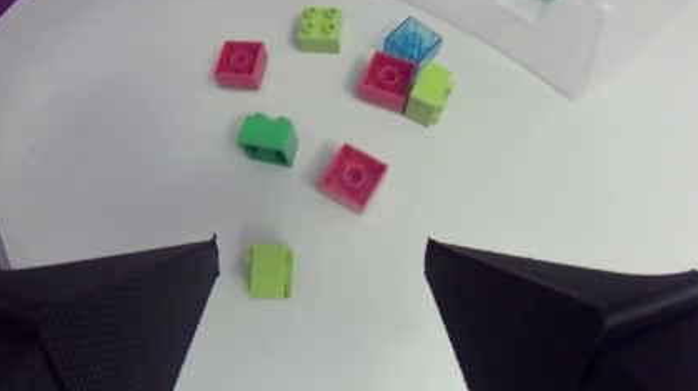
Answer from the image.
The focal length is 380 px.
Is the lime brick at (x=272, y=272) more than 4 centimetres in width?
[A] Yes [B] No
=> [B] No
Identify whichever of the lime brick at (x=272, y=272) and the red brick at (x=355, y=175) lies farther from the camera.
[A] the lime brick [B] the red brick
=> [B] the red brick
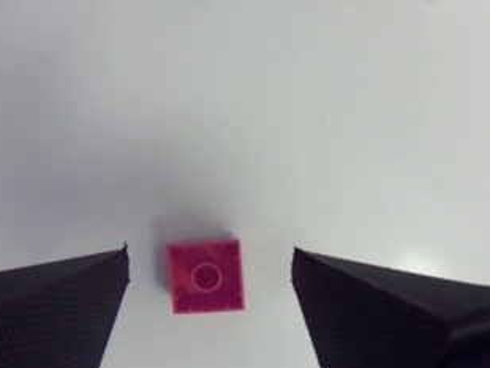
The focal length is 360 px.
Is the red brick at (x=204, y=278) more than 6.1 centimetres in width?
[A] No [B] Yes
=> [A] No
